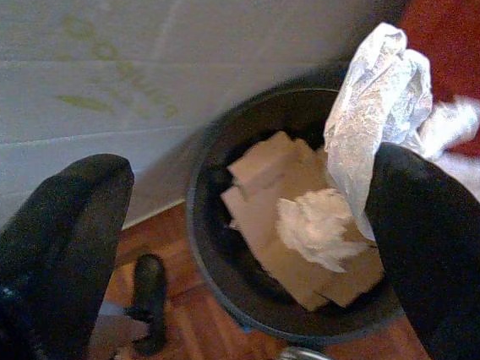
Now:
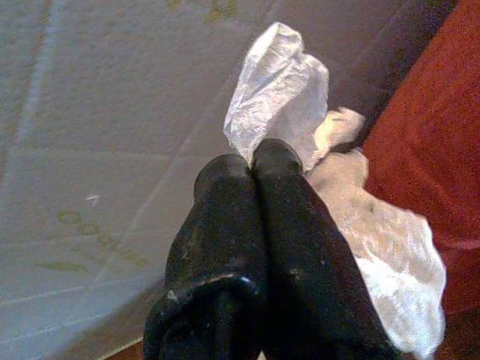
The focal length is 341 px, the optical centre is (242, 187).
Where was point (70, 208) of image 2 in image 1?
[76, 13]
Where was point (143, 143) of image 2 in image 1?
out of view
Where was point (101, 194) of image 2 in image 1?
out of view
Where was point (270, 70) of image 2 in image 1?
moved
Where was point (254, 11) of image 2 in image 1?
out of view
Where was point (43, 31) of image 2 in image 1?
out of view
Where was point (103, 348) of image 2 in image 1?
[143, 209]
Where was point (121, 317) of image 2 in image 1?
[156, 176]
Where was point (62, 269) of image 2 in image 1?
[84, 106]
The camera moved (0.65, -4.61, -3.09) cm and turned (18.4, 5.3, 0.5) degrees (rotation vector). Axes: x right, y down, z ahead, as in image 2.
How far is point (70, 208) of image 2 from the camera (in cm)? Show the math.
Same point in image 1: (76, 13)
Lens distortion: small
With the camera's turn undone = (76, 13) rotated by (-18.4, -5.3, -0.5) degrees = (54, 132)
Disparity in y = 132 - 208 = -76 px
Pixels from centre = 132 - 187 = -55 px
Depth = (focal length * move down - pixels from centre * move ahead) / disparity = (341 * (-4.61) - (-55) * (-3.09)) / (-76) = (-1572.01 - 169.95) / (-76) = -1741.96 / (-76) = 22.9 cm
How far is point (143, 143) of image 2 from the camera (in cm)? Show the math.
Same point in image 1: out of view, so can't triangulate
Estimated depth ≈ 20.5 cm
